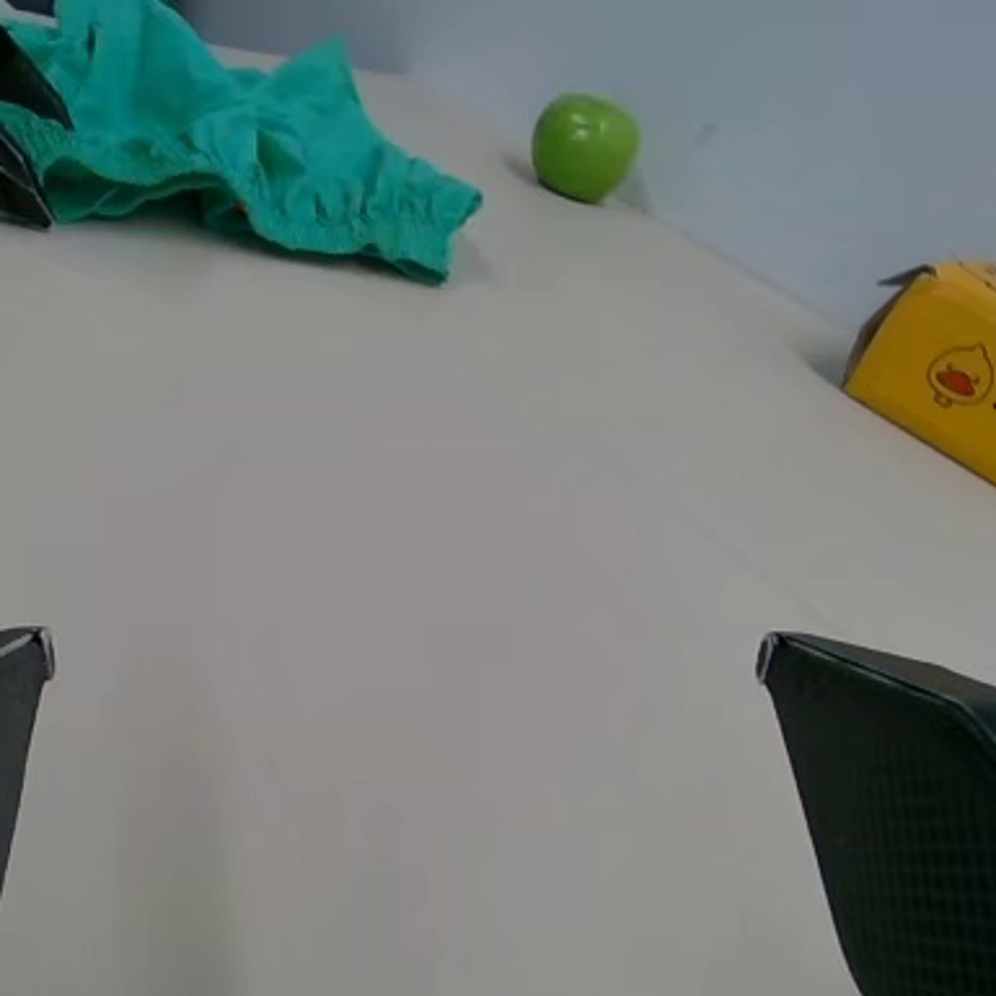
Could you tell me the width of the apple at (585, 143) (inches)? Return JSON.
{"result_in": 2.7}
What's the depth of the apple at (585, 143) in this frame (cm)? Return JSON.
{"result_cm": 69.7}
